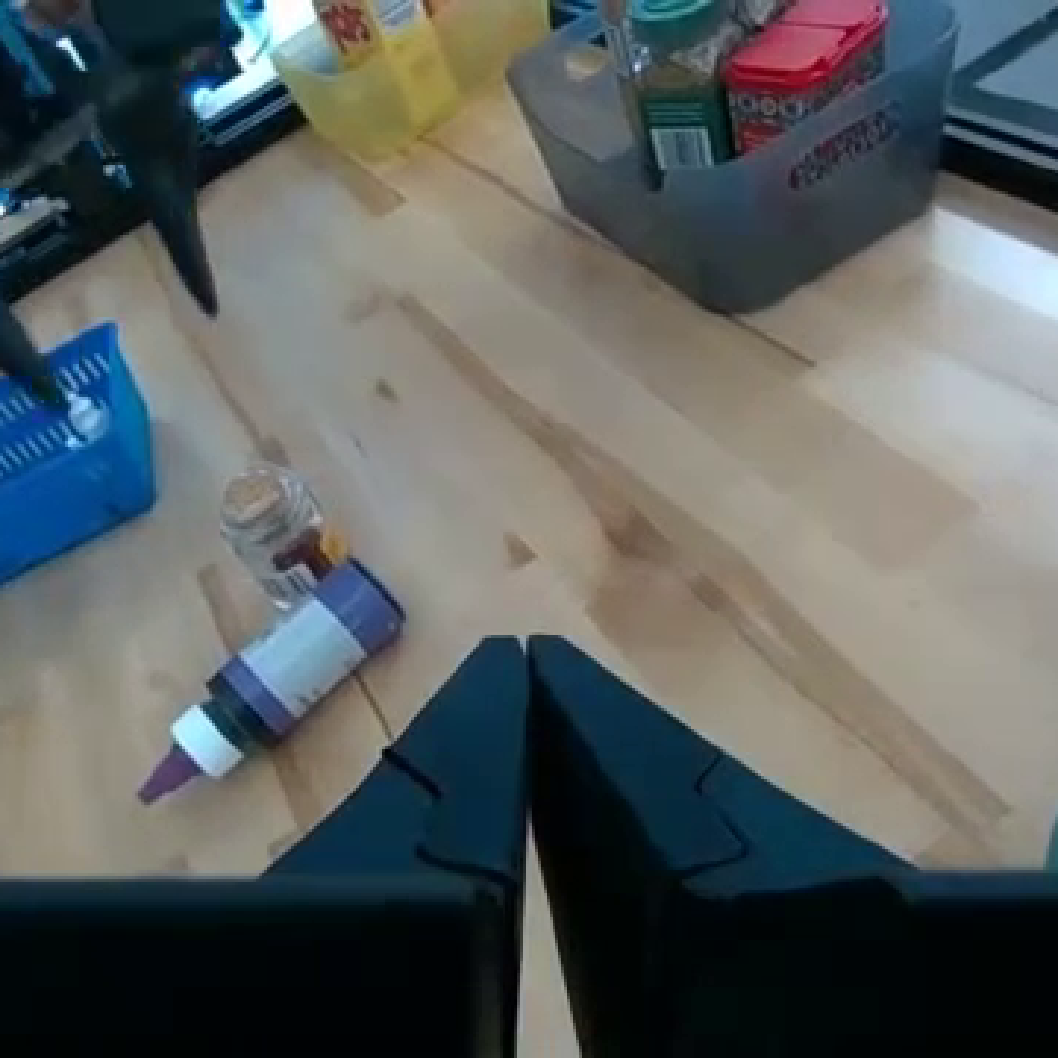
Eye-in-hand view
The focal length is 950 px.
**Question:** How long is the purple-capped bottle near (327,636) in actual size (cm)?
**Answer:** 12.0 centimeters

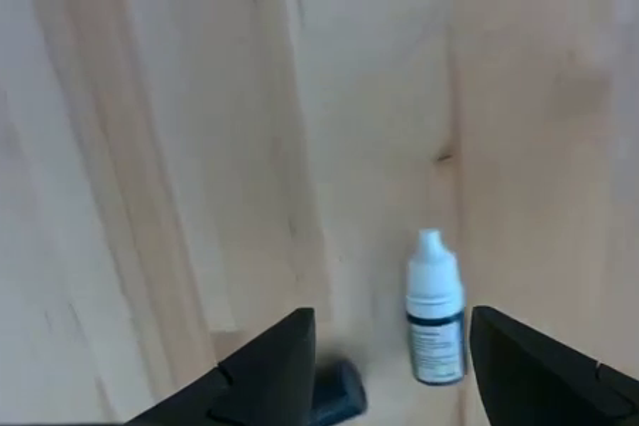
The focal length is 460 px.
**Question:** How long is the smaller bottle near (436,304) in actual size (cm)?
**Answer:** 4.9 centimeters

